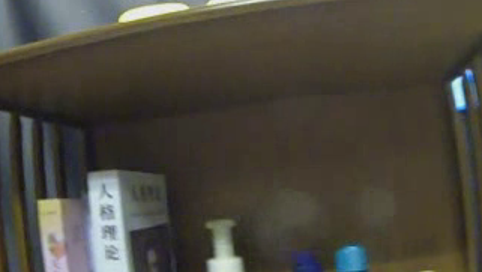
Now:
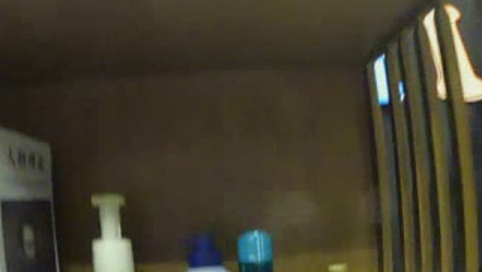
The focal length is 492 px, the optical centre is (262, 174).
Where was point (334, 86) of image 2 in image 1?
[420, 105]
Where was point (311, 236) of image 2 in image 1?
[407, 244]
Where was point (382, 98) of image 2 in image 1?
[461, 116]
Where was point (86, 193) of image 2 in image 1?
[201, 218]
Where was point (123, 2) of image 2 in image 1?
[219, 55]
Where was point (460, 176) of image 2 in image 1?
out of view
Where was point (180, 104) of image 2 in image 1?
[280, 130]
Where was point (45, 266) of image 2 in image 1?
out of view
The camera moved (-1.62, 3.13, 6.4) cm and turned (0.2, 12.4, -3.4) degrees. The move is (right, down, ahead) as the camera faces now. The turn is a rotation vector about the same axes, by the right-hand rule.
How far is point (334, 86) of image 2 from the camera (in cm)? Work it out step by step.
Same point in image 1: (420, 105)
Lens distortion: too large to triangulate
Estimated depth ≈ 63.4 cm
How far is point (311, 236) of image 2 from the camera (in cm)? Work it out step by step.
Same point in image 1: (407, 244)
Lens distortion: too large to triangulate
Estimated depth ≈ 61.3 cm
